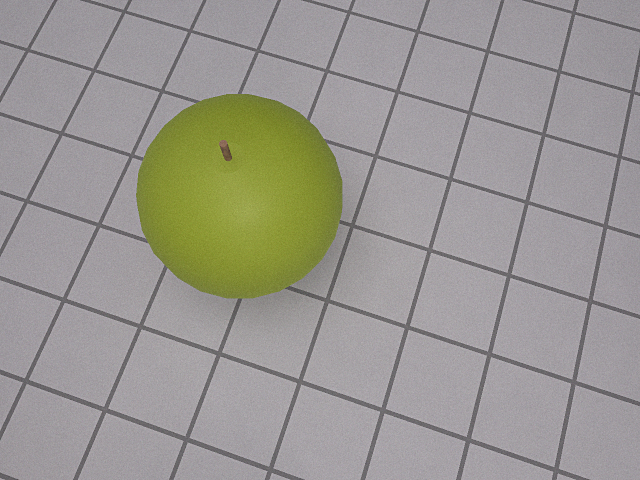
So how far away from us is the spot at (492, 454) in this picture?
22.7 centimetres
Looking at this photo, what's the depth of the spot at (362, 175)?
26.1 centimetres
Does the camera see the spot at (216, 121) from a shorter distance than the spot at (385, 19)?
Yes
